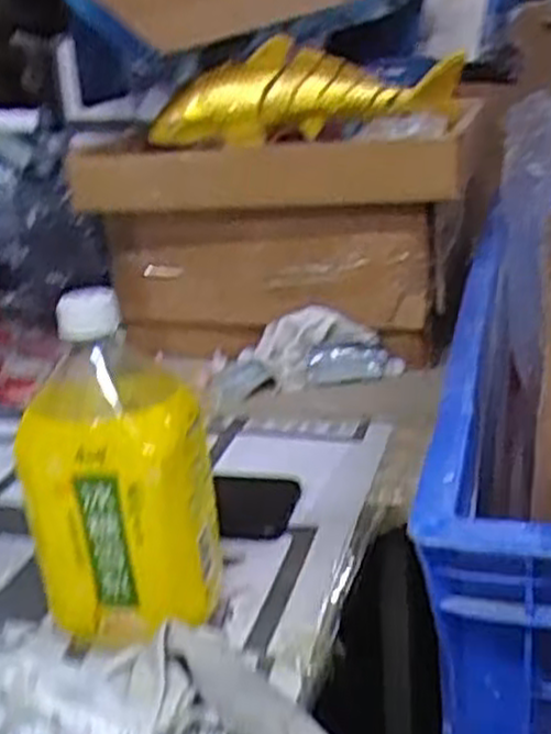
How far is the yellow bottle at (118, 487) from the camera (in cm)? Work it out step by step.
Endpoints: (73, 289), (143, 641)
Physical size: about 20.3 cm
Size in pixels = sqrt((143 - 73)^2 + (641 - 289)^2) = 359 px
Focal length: about 880 px
Depth = focal length * physical size / size in pixels = 880 * 20.3 / 359 = 49.8 cm
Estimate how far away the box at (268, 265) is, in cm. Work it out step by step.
Endpoints: (73, 188), (468, 178)
Physical size: about 38.7 cm
Size in pixels = sqrt((468 - 73)^2 + (188 - 178)^2) = 395 px
Depth = focal length * physical size / size in pixels = 880 * 38.7 / 395 = 86.2 cm
